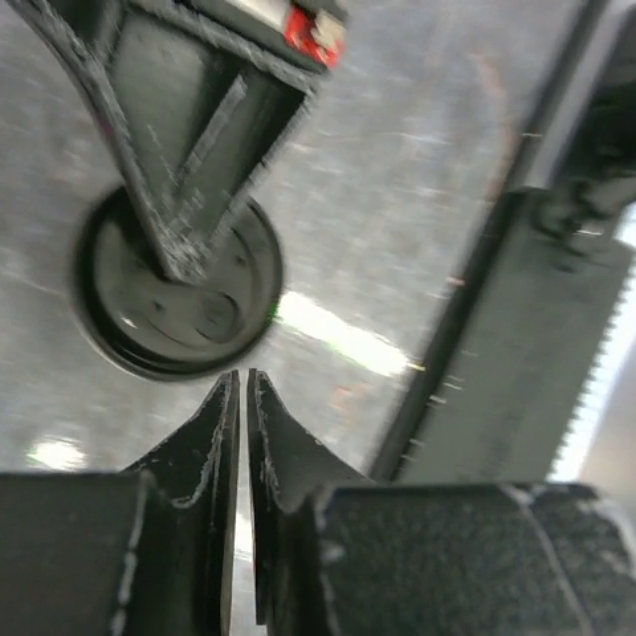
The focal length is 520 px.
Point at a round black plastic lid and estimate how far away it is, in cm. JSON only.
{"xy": [166, 330], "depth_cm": 19.8}
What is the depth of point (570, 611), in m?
0.029
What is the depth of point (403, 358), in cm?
34.7
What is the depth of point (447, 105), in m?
0.358
